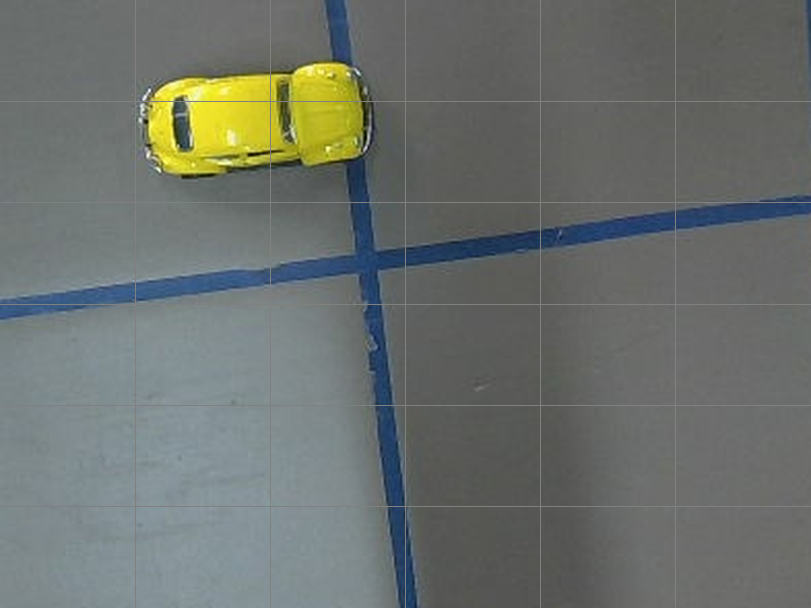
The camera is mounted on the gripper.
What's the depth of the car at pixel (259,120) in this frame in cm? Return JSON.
{"answer_cm": 45.1}

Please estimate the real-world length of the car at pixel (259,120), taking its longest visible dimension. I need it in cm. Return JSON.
{"answer_cm": 11.2}

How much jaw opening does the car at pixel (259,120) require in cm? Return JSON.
{"answer_cm": 4.2}

